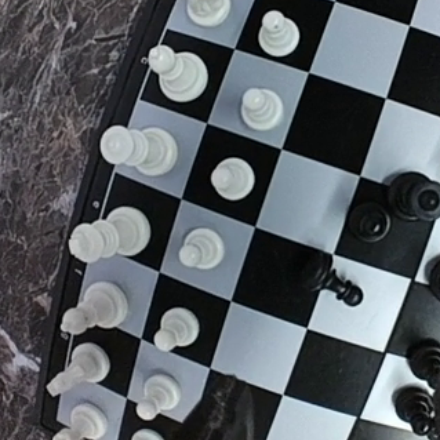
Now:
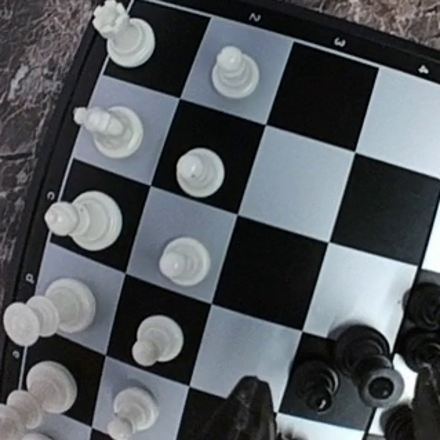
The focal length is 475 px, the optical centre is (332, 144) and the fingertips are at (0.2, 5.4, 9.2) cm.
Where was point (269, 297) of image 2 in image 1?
[333, 144]
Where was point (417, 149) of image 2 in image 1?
out of view
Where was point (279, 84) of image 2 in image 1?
out of view
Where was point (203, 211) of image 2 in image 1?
[279, 69]
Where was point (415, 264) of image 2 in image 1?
out of view
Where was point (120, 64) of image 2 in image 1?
out of view
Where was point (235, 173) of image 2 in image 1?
[308, 38]
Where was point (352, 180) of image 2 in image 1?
[407, 48]
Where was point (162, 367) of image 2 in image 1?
[231, 207]
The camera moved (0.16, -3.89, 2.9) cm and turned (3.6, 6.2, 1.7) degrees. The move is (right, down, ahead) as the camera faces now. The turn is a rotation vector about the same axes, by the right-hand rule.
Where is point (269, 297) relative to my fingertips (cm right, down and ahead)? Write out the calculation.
Same point in image 1: (333, 144)
Lens distortion: small
With the camera's turn undone = (333, 144) rotated by (-3.6, -6.2, -1.7) degrees = (282, 175)
Shift in y = 175 - 297 = -122 px
Pixels from centre = 175 - 144 = 31 px
Depth = (focal length * move down - pixels from centre * move ahead) / shift = (475 * (-3.89) - 31 * 2.9) / (-122) = (-1847.75 - 89.9) / (-122) = -1937.65 / (-122) = 15.9 cm
Right of the camera ≈ -2.2 cm
Down from the camera ≈ 5.3 cm
Offset = (right, down, depth) - fingertips = (-2.2, 5.3, 15.9) - (0.2, 5.4, 9.2) = (-2.4, -0.1, 6.7) cm
Between the fingers? no
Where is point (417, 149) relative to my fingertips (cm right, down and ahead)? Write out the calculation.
Same point in image 1: out of view, so can't triangulate
Depth ≈ 16.3 cm
Right of the camera = (x - centre x) * depth / focal length = (417 - 332) * 16.3 / 475 = 2.9 cm
Down from the camera = (y - centre y) * depth / focal length = (149 - 144) * 16.3 / 475 = 0.2 cm
Offset = (right, down, depth) - fingertips = (2.9, 0.2, 16.3) - (0.2, 5.4, 9.2) = (2.7, -5.2, 7.1) cm
Between the fingers? no
